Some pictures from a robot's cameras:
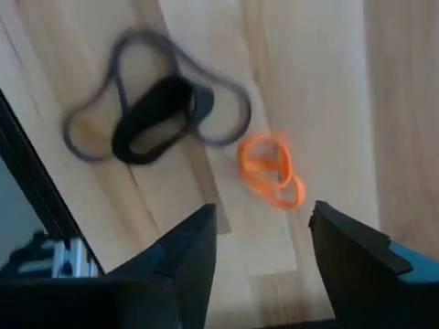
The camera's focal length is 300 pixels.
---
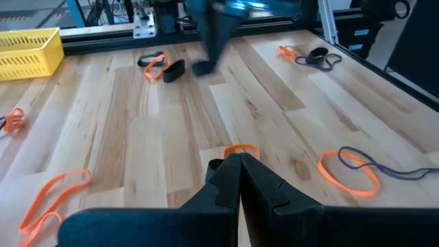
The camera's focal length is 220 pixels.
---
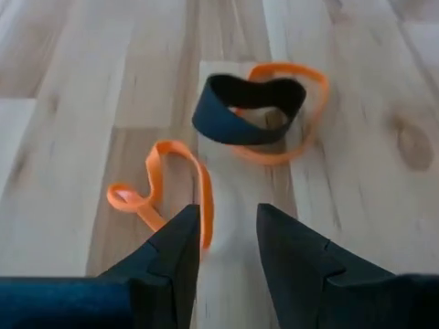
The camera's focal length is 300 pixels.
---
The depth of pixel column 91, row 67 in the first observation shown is 15 cm.
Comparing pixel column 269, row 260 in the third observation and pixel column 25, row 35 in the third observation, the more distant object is pixel column 25, row 35 in the third observation.
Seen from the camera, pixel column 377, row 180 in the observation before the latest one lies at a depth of 24 cm.
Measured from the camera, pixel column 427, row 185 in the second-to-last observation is 24 cm away.
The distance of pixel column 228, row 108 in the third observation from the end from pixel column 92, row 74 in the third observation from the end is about 7 cm.
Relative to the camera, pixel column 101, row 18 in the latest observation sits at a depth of 19 cm.
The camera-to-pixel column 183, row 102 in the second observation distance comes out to 35 cm.
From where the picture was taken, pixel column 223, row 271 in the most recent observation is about 12 cm away.
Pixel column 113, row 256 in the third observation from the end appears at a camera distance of 20 cm.
